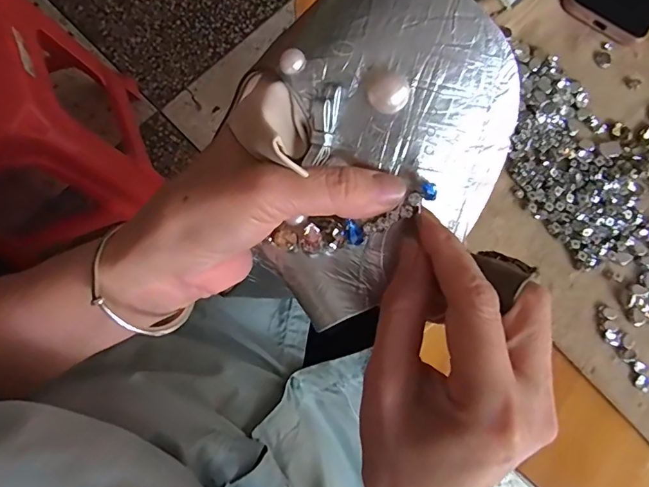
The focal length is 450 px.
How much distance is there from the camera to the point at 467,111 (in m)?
0.19

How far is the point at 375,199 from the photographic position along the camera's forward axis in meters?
0.19

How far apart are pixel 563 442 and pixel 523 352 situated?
20.6 centimetres

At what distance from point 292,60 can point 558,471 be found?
320 millimetres

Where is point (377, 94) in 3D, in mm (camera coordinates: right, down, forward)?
(22, -62, 184)

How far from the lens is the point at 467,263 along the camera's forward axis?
17.4 cm

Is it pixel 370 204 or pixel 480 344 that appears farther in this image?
pixel 370 204

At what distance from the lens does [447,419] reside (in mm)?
166

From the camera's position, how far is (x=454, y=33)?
0.592 feet

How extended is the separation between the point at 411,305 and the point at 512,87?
0.10 metres

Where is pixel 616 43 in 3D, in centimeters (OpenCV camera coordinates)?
(24.0, -16.5, 36.4)

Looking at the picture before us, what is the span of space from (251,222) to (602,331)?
28.4cm

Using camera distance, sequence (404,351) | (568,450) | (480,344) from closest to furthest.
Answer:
(480,344) < (404,351) < (568,450)

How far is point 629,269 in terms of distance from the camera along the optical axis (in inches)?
13.41

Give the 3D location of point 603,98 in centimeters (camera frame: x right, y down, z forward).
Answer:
(22.4, -11.7, 35.8)

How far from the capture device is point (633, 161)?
0.35 m

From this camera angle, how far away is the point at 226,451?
27.7cm

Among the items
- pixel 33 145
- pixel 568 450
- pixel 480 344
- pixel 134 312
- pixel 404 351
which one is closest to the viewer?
pixel 480 344

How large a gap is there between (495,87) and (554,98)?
204mm

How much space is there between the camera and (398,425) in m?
0.18

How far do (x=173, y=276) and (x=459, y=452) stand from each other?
131 mm

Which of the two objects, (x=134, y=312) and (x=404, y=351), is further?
(x=134, y=312)

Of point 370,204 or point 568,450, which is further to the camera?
point 568,450
